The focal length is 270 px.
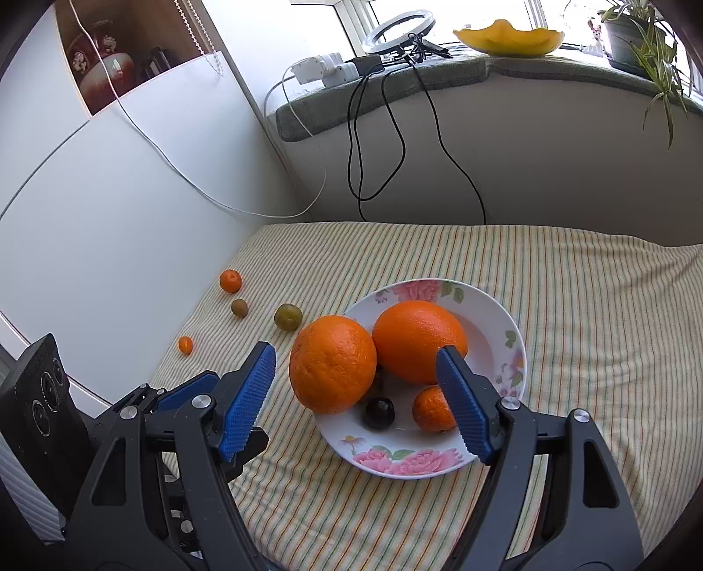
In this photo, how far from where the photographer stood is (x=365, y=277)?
0.327 meters

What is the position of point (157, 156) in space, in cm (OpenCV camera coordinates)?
(-32.8, -20.3, 33.1)

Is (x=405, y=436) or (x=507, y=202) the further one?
(x=507, y=202)

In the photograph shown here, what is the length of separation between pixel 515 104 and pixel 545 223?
22.1 cm

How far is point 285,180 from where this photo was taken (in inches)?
23.18

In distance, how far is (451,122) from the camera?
34.4cm

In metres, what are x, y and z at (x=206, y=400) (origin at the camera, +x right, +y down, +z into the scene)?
(-0.046, 0.038, 0.069)

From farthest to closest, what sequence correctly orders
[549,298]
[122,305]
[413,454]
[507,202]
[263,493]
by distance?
1. [507,202]
2. [122,305]
3. [549,298]
4. [263,493]
5. [413,454]

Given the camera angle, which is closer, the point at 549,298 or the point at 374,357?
the point at 374,357

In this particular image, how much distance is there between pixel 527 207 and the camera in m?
0.389

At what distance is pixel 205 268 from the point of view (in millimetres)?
451

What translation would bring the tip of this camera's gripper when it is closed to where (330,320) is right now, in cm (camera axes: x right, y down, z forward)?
(-1.7, -0.6, 6.0)

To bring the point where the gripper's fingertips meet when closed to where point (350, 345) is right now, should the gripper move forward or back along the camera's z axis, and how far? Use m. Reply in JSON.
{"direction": "forward", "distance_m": 0.041}

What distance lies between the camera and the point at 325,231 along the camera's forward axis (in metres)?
0.425

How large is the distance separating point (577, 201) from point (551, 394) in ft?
1.152

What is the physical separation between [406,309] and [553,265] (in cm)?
18.6

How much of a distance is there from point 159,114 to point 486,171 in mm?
565

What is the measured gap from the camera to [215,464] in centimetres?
4.8

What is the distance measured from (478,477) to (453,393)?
0.129m

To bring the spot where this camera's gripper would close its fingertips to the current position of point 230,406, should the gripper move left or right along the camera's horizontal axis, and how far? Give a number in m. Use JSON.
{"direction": "left", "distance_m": 0.038}

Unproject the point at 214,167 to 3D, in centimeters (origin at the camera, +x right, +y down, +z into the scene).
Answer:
(-26.2, -20.8, 43.3)

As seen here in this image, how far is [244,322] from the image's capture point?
355 mm

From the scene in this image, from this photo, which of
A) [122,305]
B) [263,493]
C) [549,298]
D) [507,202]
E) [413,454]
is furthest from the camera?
[507,202]

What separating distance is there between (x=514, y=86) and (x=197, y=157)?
53.0 centimetres

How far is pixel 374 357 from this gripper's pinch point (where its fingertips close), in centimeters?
5.5

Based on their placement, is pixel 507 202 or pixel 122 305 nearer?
pixel 122 305

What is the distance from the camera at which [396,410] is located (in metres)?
0.200
